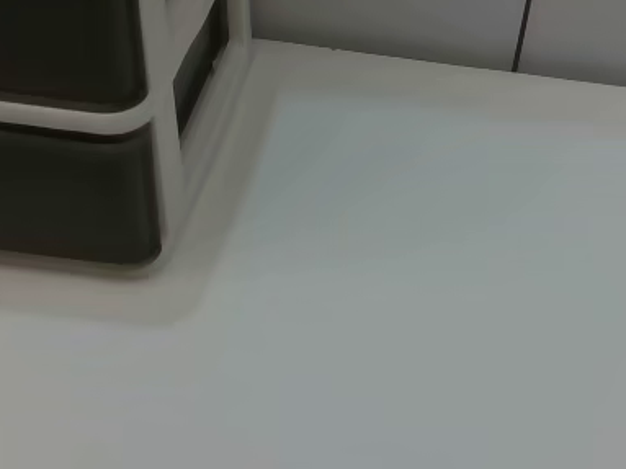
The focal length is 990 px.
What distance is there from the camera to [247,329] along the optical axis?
19.31 inches

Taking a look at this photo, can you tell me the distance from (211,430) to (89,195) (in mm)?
128

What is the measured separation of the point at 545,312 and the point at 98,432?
229 mm

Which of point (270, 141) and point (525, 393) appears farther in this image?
point (270, 141)

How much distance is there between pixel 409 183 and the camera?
23.01 inches

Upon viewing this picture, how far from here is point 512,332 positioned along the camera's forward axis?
499 mm

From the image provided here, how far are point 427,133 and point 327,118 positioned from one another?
0.063 meters

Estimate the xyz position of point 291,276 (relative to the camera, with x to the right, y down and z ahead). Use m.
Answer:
(-0.011, 0.022, 0.520)

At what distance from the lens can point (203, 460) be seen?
43.3 centimetres

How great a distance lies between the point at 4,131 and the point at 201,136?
5.49 inches

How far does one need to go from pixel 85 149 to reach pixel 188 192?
0.314ft

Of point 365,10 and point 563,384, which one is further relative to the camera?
point 365,10

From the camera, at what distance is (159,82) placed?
1.528 ft

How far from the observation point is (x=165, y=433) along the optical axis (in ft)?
1.451

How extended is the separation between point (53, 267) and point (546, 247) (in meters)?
0.263

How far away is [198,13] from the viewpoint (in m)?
0.525

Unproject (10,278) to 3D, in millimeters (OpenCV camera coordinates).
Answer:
(-149, 22, 509)

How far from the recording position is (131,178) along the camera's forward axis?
0.479 m

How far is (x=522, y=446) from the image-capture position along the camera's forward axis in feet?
1.461

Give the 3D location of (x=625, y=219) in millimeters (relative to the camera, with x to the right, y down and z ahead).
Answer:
(181, -9, 570)

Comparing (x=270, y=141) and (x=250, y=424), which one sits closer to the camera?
(x=250, y=424)
